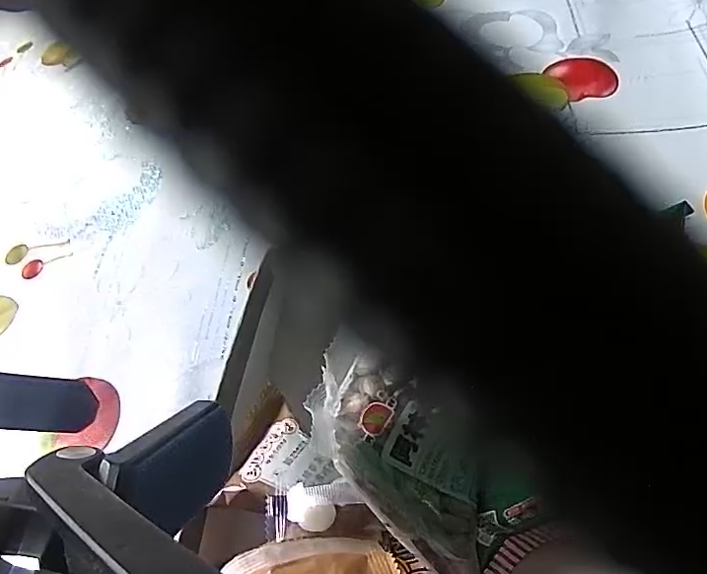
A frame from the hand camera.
camera to the point at (144, 253) distance pls 17.7 inches
distance from camera to the point at (132, 521)? 3.1 inches
How far into the scene is the point at (250, 339), counting from the camera? 13.6 inches
Compute the depth of the point at (99, 282) in camera coordinates. 17.4 inches
How far does the point at (63, 88) sit from the point at (144, 253)? 10.9 inches
I want to know how far the point at (479, 484) is from the camera. 10.2 inches
